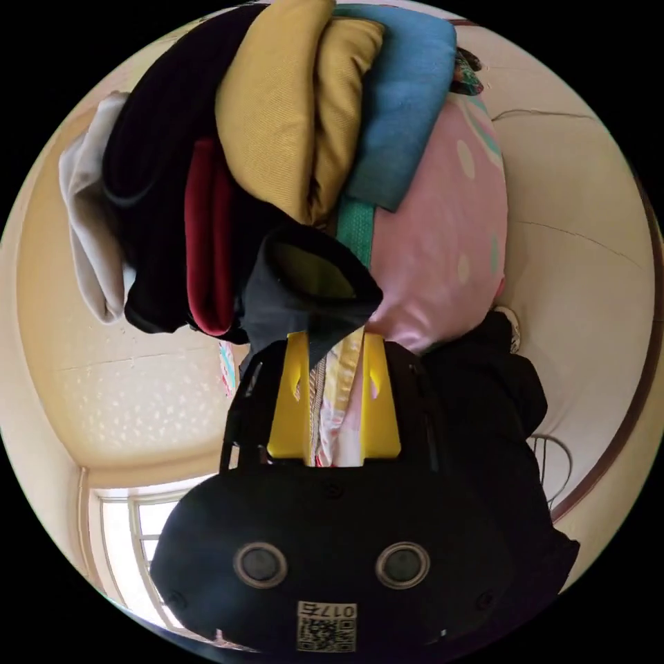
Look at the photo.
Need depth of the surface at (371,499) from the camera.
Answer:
4.2 centimeters
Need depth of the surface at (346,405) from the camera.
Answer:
23.9 centimeters
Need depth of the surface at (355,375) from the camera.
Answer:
22.5 centimeters
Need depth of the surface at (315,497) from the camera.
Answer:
4.2 centimeters
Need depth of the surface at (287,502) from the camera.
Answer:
4.1 centimeters
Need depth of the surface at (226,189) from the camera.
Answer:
16.0 centimeters
